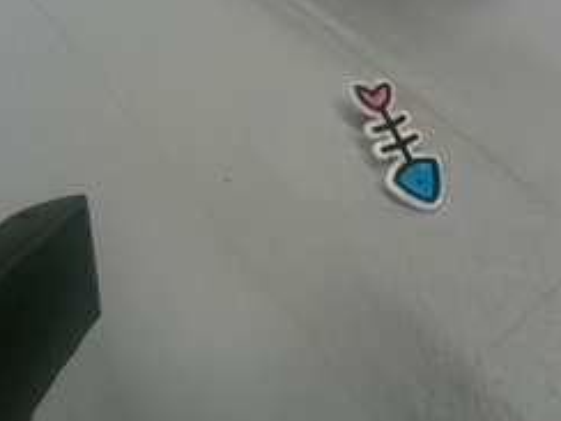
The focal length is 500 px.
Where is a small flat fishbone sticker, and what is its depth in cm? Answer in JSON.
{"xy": [396, 146], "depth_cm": 18.5}
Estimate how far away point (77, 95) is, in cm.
22.4
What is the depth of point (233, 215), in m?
0.186
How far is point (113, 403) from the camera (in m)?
0.160
